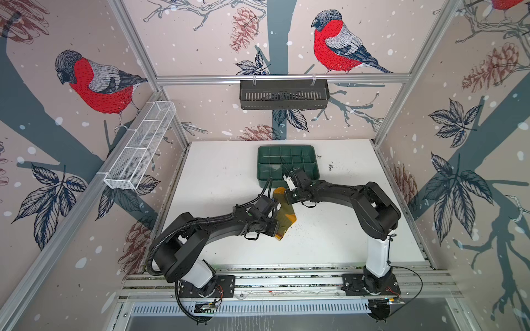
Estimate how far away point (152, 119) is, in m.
0.89
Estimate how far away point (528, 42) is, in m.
0.51
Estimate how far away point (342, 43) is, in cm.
86.1
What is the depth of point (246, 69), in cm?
93.7
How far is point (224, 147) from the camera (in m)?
1.23
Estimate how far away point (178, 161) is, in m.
1.20
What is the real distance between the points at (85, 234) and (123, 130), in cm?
37.5
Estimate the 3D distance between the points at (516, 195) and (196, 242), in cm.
83.8
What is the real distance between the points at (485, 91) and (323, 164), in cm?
67.3
